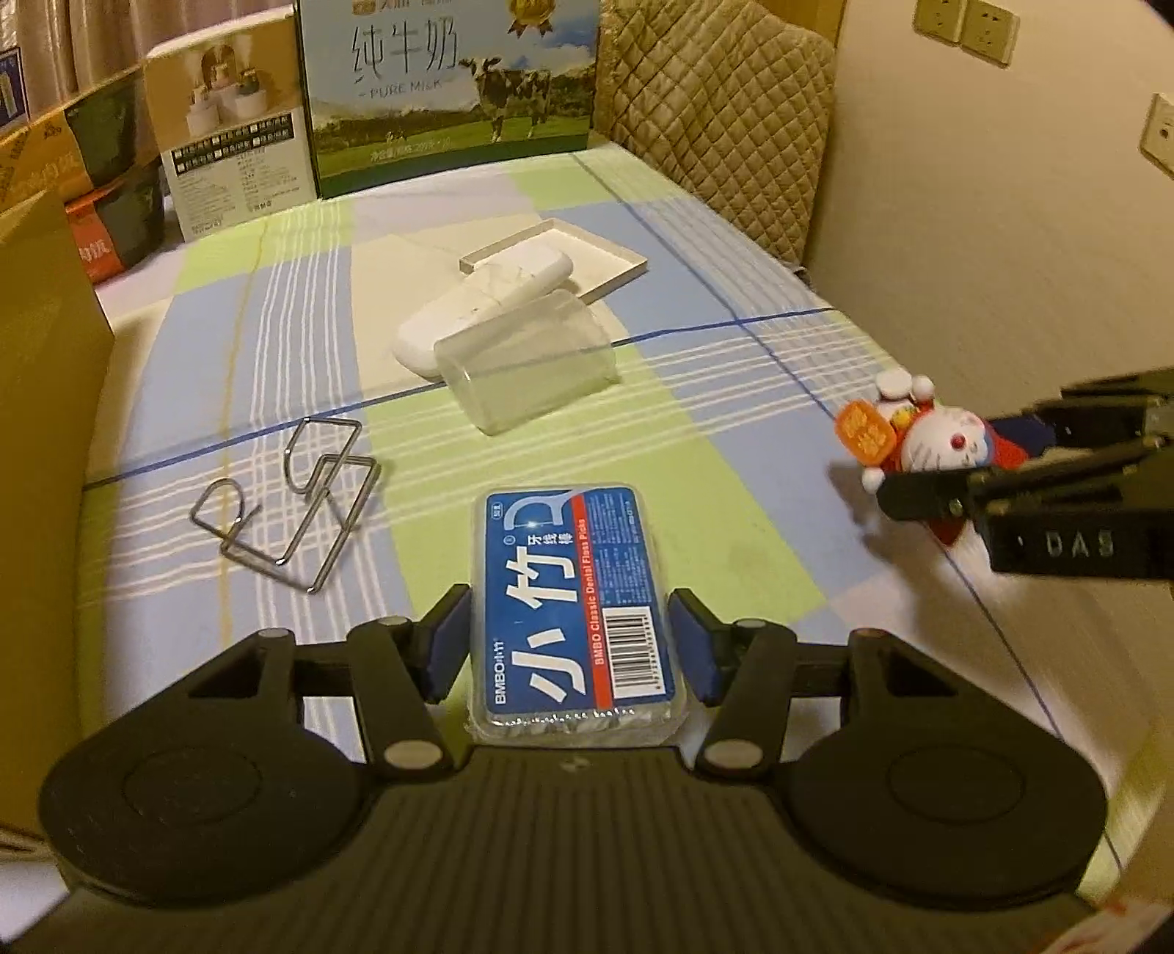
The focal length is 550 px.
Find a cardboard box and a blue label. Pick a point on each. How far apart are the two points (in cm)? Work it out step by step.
Cardboard box: pixel (221, 87), depth ≈ 28.8 cm
Blue label: pixel (572, 614), depth ≈ 14.1 cm
Difference in the image plane ≈ 43.9 cm
Depth difference = 28.8 - 14.1 = 14.7 cm
Straight-line distance = sqrt(difference in the image plane^2 + depth difference^2) = sqrt(43.9^2 + 14.7^2) = 46.3 cm
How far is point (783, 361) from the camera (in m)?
0.297
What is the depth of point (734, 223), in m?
0.732
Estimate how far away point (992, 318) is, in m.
0.591
